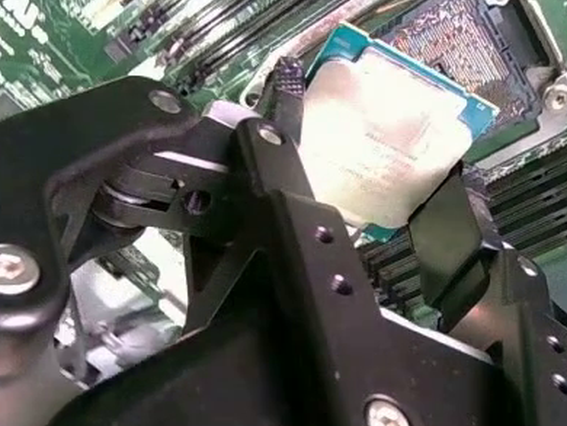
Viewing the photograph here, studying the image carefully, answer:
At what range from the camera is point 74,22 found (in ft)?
0.591

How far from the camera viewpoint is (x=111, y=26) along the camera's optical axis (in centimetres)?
16.3

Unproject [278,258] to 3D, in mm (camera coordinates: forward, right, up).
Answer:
(81, -1, -6)

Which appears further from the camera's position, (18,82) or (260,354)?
(18,82)

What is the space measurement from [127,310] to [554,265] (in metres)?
0.191

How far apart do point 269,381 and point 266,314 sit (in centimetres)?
1.1

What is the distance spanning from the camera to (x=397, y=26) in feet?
0.545

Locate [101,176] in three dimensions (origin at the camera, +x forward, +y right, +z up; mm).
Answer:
(89, -28, 6)

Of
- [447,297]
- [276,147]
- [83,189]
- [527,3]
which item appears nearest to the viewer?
[83,189]

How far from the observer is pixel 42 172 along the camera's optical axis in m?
0.078

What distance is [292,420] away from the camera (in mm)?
66

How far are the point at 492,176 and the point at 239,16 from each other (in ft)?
0.331

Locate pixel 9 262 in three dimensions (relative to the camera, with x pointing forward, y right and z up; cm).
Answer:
(6.5, -3.0, -0.5)

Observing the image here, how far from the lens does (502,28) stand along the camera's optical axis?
165mm

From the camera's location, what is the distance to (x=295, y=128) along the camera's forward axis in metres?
0.123

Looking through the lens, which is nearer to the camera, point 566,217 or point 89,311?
point 566,217

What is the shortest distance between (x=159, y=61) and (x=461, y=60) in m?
0.090

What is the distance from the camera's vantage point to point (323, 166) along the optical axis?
145 mm

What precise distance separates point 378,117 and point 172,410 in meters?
0.095

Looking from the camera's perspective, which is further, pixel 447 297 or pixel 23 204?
pixel 447 297

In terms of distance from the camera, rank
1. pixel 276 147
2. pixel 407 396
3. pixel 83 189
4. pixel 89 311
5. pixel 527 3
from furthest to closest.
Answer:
1. pixel 89 311
2. pixel 527 3
3. pixel 276 147
4. pixel 83 189
5. pixel 407 396

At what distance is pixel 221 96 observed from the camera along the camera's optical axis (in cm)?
19.0

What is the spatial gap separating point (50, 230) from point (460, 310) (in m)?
0.084
